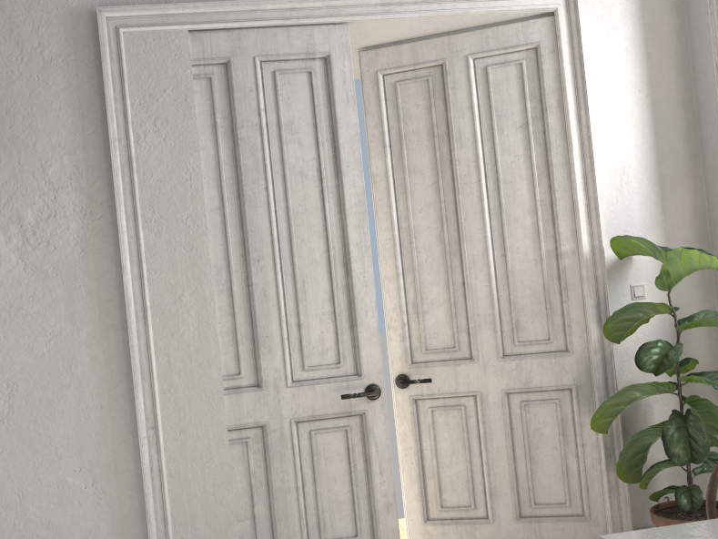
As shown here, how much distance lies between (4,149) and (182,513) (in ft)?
6.21

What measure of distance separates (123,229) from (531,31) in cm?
231

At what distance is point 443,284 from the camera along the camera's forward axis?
4355 mm

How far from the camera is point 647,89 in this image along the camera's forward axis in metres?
4.28

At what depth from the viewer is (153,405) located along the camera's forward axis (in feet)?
12.3

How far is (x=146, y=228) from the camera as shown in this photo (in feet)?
12.5

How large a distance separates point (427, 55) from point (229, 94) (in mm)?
1119

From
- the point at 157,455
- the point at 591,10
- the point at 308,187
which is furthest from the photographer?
the point at 591,10

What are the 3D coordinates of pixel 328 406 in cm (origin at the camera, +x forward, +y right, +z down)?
(392, -15, 67)

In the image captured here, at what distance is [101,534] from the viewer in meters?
3.69

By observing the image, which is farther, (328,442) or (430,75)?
(430,75)

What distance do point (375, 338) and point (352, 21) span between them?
1.57m

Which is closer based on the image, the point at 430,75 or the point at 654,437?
the point at 654,437

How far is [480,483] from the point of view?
4283 mm

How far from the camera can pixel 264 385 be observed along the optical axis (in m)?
3.87

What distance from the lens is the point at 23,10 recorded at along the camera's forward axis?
3789 mm

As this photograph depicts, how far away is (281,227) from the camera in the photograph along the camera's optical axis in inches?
156

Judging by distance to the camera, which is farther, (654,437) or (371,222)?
(371,222)

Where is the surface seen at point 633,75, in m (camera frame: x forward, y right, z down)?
(4.28, 1.42, -1.00)

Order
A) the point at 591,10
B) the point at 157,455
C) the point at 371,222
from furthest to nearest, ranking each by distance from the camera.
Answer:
the point at 371,222
the point at 591,10
the point at 157,455

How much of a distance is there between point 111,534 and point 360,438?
4.15ft

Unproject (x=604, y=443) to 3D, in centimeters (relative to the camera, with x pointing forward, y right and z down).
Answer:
(411, 125, 89)

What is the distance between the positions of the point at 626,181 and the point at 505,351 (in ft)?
3.52
